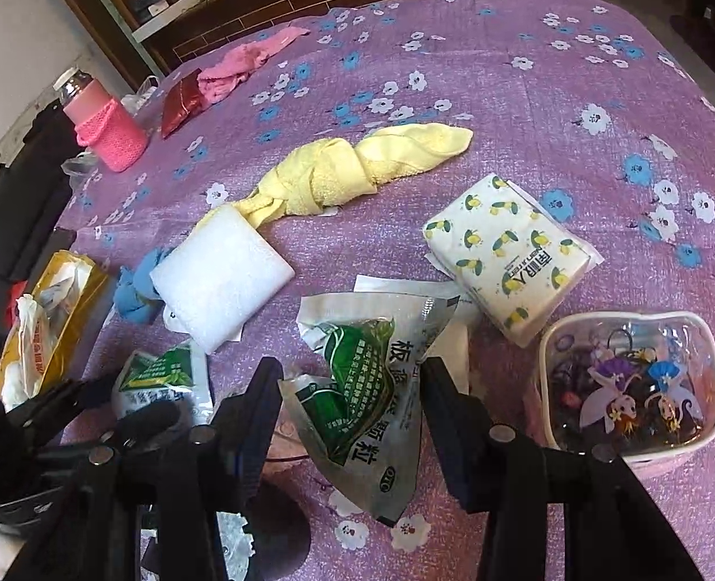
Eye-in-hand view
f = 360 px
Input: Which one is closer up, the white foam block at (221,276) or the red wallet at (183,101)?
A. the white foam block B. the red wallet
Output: A
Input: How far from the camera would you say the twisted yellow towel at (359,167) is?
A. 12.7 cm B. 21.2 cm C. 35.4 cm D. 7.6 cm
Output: B
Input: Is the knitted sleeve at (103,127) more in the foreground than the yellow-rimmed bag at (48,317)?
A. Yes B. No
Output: B
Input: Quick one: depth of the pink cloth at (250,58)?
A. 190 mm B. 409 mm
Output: B
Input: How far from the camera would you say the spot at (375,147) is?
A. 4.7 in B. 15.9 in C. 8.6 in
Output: C
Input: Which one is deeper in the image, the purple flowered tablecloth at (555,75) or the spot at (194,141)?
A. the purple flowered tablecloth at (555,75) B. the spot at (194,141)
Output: B
